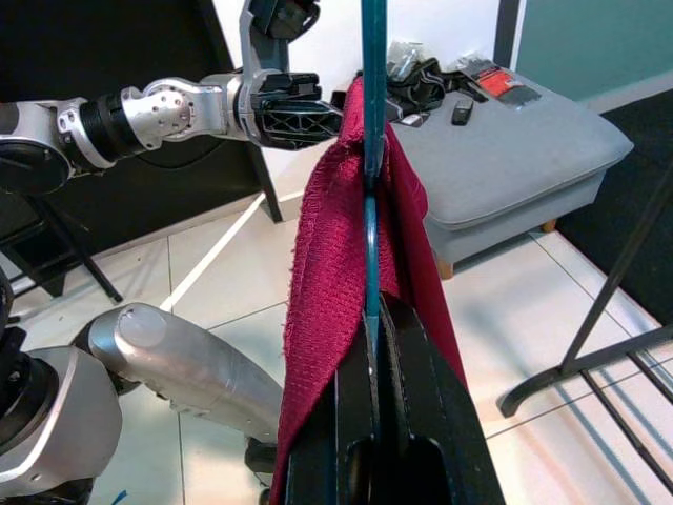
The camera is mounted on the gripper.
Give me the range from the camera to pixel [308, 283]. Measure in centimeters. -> Close to 9.6 centimeters.
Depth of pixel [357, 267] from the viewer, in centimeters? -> Roughly 9.7 centimeters from the viewpoint.
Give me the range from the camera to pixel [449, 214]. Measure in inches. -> Depth: 36.6 inches.
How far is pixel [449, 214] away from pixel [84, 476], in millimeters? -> Roughly 783 millimeters.
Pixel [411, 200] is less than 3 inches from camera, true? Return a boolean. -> False
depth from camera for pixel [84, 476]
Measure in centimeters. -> Estimated at 35.9 centimeters.
